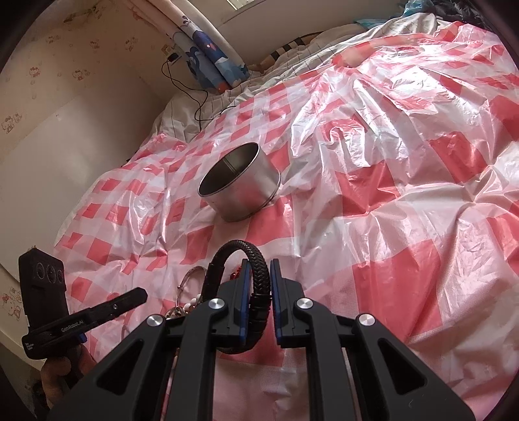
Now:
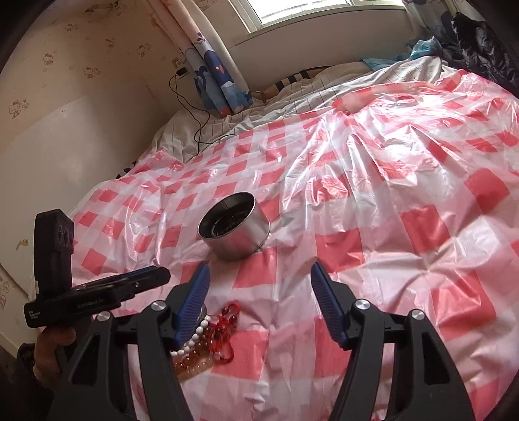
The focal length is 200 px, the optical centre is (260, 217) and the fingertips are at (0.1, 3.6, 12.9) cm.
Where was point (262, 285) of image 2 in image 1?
[278, 239]
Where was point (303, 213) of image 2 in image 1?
[318, 153]
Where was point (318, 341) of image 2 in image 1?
[361, 299]
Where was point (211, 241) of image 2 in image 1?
[214, 198]
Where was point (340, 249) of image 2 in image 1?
[368, 186]
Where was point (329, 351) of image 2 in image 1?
[380, 307]
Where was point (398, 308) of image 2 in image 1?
[456, 242]
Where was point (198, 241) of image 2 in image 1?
[203, 208]
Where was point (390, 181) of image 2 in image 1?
[409, 111]
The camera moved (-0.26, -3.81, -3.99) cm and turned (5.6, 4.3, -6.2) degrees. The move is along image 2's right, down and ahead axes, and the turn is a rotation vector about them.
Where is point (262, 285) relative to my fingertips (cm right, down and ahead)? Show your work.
Same point in image 1: (278, 239)
Lens distortion: too large to triangulate
Depth by eye ~ 21.5 cm
Right of the camera ~ 0.2 cm
Down from the camera ~ 7.6 cm
From the fingertips = (right, down, depth) - fingertips = (0.2, 7.6, 21.5) - (0.1, 3.6, 12.9) = (0.1, 4.0, 8.6) cm
Between the fingers? no
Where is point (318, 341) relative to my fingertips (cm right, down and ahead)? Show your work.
Same point in image 1: (361, 299)
Lens distortion: large, but it has little effect on this depth
Without the rotation = (361, 299) rotated by (-5.6, -4.3, 6.2) degrees = (337, 330)
Shift in x = 337 - 318 = 19 px
Pixels from centre = 337 - 260 = 77 px
Depth = (focal length * move right - pixels from centre * move ahead) / shift = (200 * (-0.26) - 77 * (-3.99)) / 19 = (-52 - (-307.23)) / 19 = 255.23 / 19 = 13.4 cm
Right of the camera ~ 4.6 cm
Down from the camera ~ 10.1 cm
From the fingertips = (right, down, depth) - fingertips = (4.6, 10.1, 13.4) - (0.1, 3.6, 12.9) = (4.5, 6.5, 0.5) cm
Between the fingers? no
